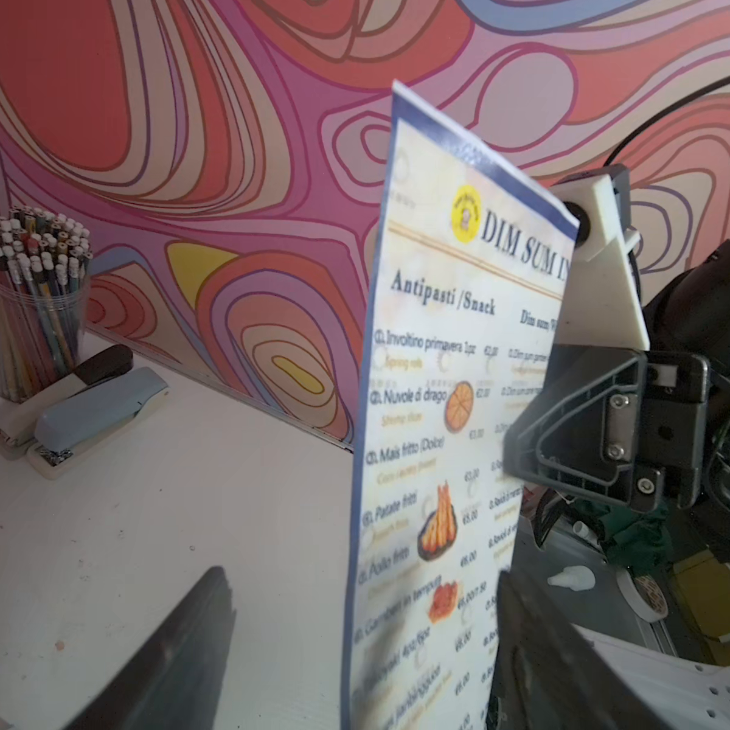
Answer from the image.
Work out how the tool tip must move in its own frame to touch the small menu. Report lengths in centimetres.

3.4 cm right, 6.5 cm up, 5.9 cm forward

